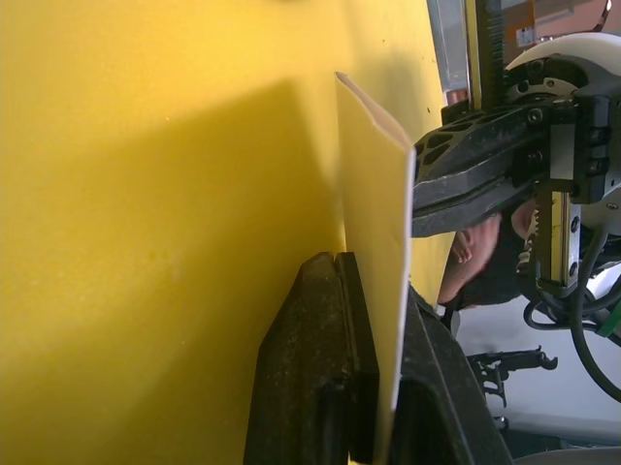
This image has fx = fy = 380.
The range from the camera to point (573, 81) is 13.2 cm.
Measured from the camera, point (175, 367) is 6.6 cm away.
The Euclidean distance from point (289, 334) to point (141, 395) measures 2.5 cm.
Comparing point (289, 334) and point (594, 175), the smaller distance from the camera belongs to point (289, 334).
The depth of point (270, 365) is 6.1 cm.
